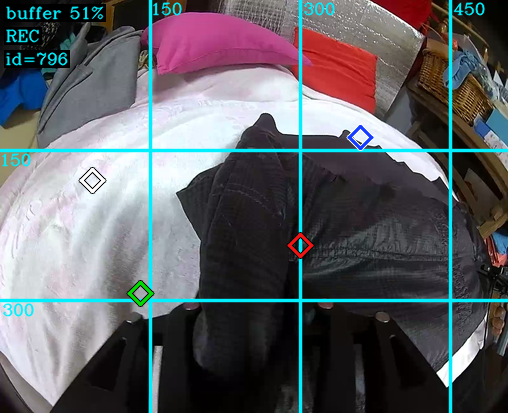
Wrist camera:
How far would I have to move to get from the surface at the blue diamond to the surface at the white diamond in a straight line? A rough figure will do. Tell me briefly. 49 centimetres or so.
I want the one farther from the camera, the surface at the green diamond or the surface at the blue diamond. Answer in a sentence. The farther one is the surface at the blue diamond.
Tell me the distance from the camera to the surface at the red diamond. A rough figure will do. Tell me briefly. I'd say 13 centimetres.
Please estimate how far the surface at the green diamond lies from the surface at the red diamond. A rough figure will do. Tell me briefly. The distance is about 12 centimetres.
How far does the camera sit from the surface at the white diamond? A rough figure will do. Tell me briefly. Approximately 17 centimetres.
